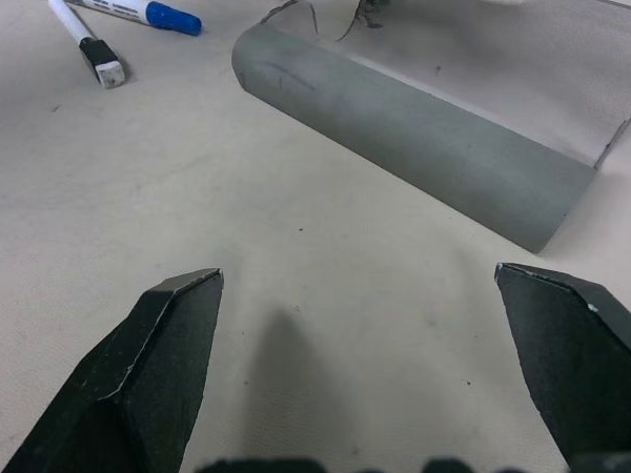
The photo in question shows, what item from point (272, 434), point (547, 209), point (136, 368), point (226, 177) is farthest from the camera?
point (226, 177)

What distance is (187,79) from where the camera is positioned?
201mm

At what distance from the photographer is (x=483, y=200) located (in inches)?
5.67

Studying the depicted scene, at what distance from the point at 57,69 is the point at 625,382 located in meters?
0.250

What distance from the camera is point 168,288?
77 millimetres

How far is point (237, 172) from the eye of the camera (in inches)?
6.41

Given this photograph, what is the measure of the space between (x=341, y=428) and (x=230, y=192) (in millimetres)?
91

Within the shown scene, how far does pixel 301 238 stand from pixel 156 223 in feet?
0.170

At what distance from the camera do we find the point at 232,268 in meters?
0.136

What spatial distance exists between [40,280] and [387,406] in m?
0.114

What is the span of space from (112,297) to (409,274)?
0.095 m

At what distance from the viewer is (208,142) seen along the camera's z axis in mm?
173

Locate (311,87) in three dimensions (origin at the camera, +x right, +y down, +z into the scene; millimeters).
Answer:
(-1, -61, 171)

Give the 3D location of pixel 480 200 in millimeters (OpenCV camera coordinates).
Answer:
(57, -13, 145)

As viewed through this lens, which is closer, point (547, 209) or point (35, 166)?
point (547, 209)

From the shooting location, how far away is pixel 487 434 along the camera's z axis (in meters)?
0.104

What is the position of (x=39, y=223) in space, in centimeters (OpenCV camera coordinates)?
(-9.9, -0.5, 14.7)

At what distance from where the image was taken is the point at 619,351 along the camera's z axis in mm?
63

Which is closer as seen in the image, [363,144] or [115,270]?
[115,270]

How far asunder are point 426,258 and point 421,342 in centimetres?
3.1

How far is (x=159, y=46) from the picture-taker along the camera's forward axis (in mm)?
219

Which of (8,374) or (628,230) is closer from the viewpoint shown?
(8,374)

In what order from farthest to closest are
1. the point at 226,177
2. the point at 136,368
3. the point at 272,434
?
1. the point at 226,177
2. the point at 272,434
3. the point at 136,368
